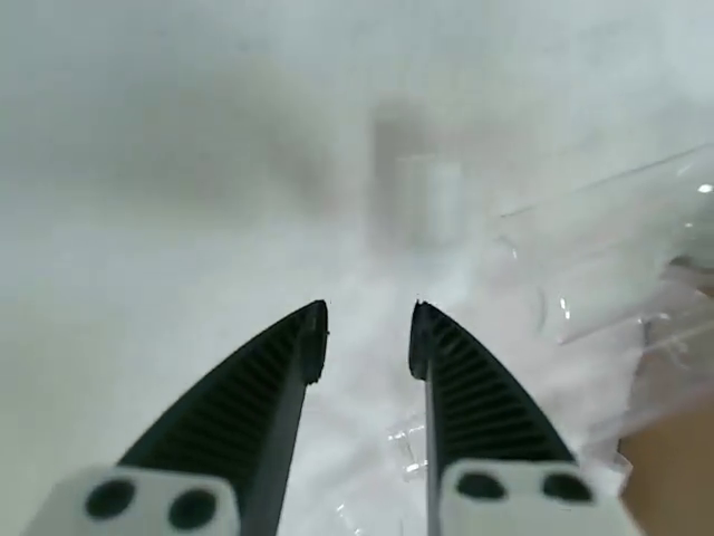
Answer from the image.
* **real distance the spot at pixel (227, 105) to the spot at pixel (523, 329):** 4.8 inches
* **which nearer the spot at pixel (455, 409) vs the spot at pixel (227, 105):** The spot at pixel (455, 409)
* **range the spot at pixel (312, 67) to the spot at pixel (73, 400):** 4.4 inches
